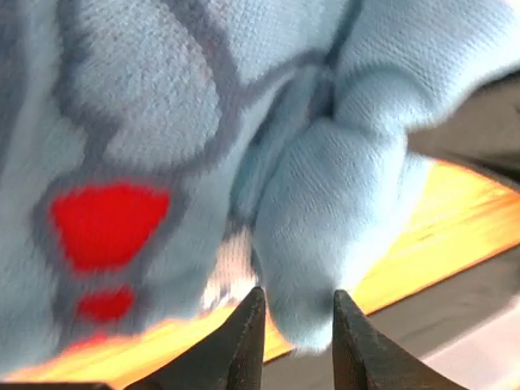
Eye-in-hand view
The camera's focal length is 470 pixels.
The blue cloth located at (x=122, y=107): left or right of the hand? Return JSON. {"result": "left"}
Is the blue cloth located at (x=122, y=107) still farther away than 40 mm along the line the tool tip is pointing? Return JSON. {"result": false}
